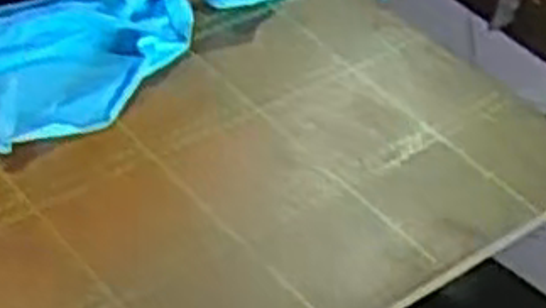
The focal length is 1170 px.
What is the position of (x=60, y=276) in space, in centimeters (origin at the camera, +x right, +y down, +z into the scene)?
(-13.8, 7.9, 75.2)

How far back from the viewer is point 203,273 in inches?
30.50

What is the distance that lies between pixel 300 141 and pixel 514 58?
0.869 ft

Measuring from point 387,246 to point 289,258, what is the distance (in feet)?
0.24

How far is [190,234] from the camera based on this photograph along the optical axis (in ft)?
2.64

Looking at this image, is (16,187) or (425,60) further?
(425,60)

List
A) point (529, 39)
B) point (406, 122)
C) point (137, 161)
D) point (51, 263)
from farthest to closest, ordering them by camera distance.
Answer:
point (529, 39), point (406, 122), point (137, 161), point (51, 263)

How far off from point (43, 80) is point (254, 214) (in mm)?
198

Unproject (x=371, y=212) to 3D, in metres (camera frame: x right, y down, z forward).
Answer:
(0.070, 0.042, 0.837)

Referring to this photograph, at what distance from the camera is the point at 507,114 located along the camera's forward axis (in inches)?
37.50

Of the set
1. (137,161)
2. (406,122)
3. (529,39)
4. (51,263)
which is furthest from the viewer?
(529,39)

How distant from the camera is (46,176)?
2.699ft

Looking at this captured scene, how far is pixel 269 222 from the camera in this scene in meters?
0.82

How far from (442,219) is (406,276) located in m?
0.06

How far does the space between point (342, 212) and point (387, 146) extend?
0.08m

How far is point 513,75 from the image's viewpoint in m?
1.06

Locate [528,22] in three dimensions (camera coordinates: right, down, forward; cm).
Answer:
(22.0, -11.3, 102.3)

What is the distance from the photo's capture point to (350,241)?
32.07 inches

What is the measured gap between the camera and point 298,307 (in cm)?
76.6

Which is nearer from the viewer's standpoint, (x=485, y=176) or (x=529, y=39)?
(x=485, y=176)

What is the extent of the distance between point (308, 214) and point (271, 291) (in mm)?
82

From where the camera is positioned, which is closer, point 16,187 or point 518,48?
point 16,187

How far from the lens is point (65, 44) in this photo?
905mm
